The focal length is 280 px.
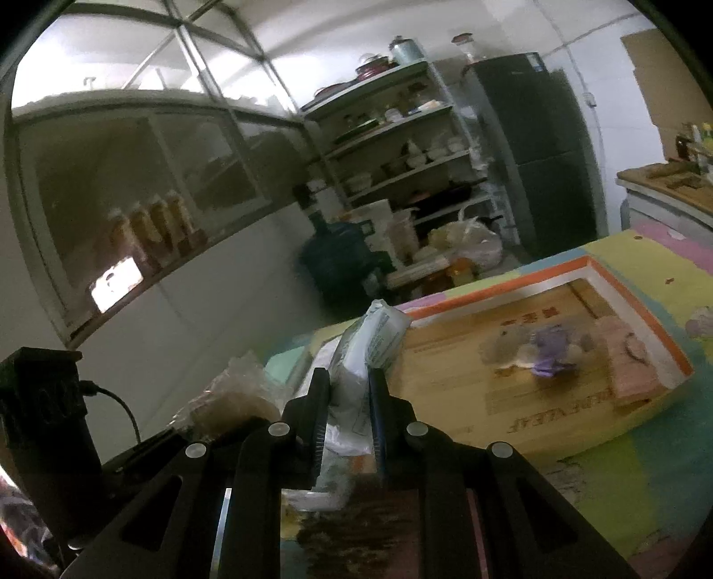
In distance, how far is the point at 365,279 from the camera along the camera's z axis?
1.027 m

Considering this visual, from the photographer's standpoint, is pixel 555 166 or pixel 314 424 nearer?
pixel 314 424

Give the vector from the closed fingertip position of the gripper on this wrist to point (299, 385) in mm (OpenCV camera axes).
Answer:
(-60, 55, 167)

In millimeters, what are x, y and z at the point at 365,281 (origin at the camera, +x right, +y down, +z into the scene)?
(52, -86, 1022)

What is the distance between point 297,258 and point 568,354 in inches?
39.15

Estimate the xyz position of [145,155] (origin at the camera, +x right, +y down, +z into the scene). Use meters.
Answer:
(-0.610, -0.442, 0.549)

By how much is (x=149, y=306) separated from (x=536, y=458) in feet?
2.102

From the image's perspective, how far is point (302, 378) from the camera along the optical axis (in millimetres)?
306

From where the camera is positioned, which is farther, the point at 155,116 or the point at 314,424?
the point at 155,116

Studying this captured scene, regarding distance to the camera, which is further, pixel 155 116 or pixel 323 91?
pixel 323 91

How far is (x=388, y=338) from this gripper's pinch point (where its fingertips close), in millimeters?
26

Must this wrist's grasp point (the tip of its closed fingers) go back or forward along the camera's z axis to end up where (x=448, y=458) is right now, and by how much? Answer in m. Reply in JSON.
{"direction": "back", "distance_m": 0.069}

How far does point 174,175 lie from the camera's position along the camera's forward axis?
0.667 meters

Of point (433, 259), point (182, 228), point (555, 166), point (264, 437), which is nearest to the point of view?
point (264, 437)

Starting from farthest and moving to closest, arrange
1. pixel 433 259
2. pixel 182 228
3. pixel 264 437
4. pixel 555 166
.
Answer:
1. pixel 555 166
2. pixel 433 259
3. pixel 182 228
4. pixel 264 437

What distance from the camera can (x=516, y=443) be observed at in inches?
6.62

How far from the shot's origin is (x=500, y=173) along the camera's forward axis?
5.477ft

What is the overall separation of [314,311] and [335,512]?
2.978 ft

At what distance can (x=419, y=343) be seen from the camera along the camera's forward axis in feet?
1.120

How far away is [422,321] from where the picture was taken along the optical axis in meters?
0.360

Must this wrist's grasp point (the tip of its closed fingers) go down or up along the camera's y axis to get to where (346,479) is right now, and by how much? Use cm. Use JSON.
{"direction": "down", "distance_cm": 9.8}

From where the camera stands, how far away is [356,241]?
101.0cm

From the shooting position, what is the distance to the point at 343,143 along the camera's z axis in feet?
5.716

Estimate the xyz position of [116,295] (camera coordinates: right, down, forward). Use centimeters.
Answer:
(-45.8, -1.8, 39.1)

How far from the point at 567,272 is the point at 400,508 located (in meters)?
0.329

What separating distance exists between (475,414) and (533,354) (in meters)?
0.074

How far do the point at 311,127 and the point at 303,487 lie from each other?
2.311 m
